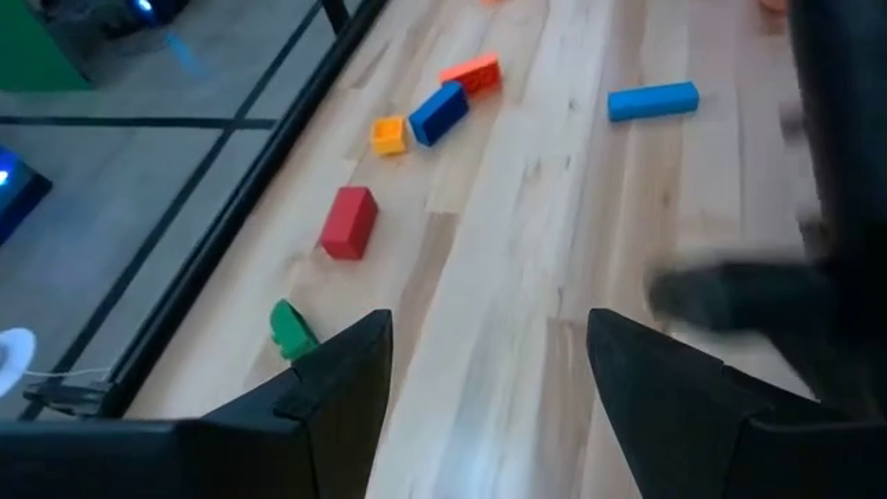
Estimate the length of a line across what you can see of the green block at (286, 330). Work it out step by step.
True size ≈ 2.7 cm
Edge pixels: (273, 340), (304, 319)
Size in pixels = sqrt((304 - 273)^2 + (340 - 319)^2) = 37 px
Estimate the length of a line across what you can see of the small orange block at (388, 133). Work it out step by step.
True size ≈ 4.0 cm
Edge pixels: (388, 117), (388, 154)
Size in pixels = 154 - 117 = 37 px
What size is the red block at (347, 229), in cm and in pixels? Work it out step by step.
True size ≈ 6.7 cm
Edge pixels: (338, 258), (361, 187)
Size in pixels = sqrt((361 - 338)^2 + (258 - 187)^2) = 75 px
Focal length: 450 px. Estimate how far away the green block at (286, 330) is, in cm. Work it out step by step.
Depth = focal length * true size / size in pixels = 450 * 2.7 / 37 = 32.8 cm
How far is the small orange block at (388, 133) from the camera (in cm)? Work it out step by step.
Depth = focal length * true size / size in pixels = 450 * 4.0 / 37 = 48.6 cm
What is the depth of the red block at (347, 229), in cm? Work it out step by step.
Depth = focal length * true size / size in pixels = 450 * 6.7 / 75 = 40.2 cm
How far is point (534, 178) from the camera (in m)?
0.408
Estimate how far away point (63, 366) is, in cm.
159.7
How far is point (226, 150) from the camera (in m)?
2.098
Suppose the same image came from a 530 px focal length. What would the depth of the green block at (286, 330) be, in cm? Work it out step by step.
Depth = focal length * true size / size in pixels = 530 * 2.7 / 37 = 38.7 cm
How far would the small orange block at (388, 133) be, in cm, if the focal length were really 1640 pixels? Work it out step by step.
Depth = focal length * true size / size in pixels = 1640 * 4.0 / 37 = 177.3 cm
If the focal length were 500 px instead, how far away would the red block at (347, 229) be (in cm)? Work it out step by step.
Depth = focal length * true size / size in pixels = 500 * 6.7 / 75 = 44.7 cm
